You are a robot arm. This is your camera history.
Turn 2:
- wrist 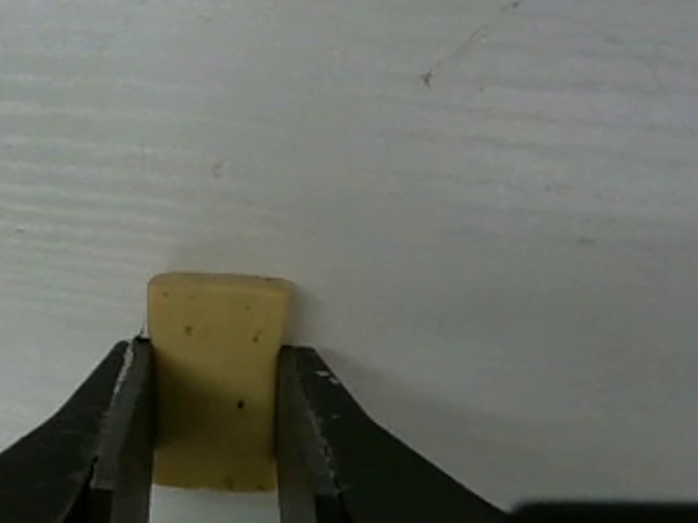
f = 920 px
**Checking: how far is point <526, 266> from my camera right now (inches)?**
Around 6.1 in.

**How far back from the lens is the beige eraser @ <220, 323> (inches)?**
I'd estimate 5.6 in.

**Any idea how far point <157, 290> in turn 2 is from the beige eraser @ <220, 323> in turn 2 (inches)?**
I get 0.4 in.

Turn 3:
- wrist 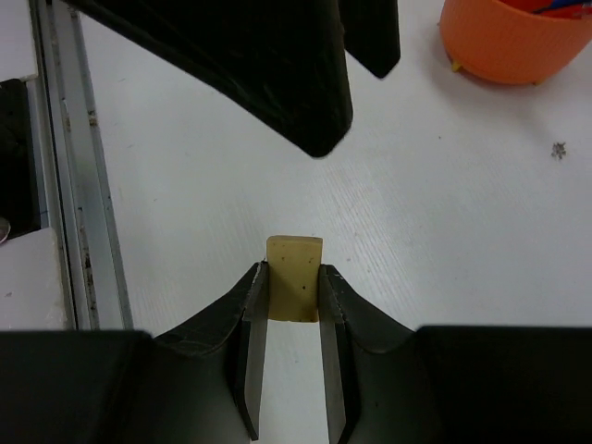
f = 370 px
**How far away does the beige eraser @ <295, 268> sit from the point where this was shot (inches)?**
Its depth is about 5.6 in.

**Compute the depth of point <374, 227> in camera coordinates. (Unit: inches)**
13.2 in from the camera.

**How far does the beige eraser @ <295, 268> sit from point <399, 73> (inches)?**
That's roughly 13.4 in.

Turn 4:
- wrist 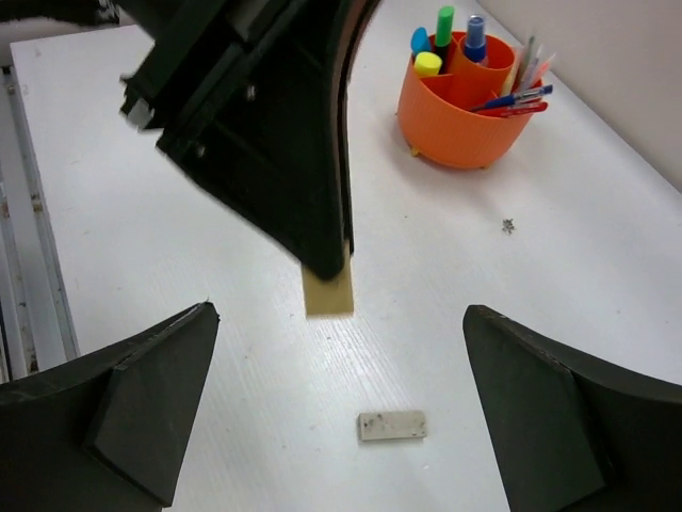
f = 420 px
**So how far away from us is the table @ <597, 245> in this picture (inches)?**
The table @ <597, 245> sits about 18.5 in away.

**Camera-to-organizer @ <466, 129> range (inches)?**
Depth: 17.0 in.

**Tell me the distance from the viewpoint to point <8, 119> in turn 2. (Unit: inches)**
Point <8, 119> in turn 2 sits about 5.7 in away.

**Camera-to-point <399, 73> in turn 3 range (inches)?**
I'd estimate 15.9 in.

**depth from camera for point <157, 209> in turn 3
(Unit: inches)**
Roughly 13.7 in from the viewpoint.

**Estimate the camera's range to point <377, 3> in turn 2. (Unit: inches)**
The depth is 5.7 in.

